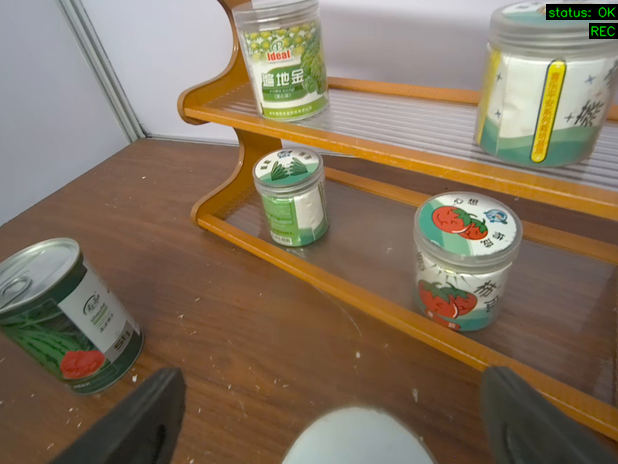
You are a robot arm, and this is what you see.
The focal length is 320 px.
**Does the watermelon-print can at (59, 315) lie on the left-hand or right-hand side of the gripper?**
Left.

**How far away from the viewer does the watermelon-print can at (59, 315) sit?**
257 mm.

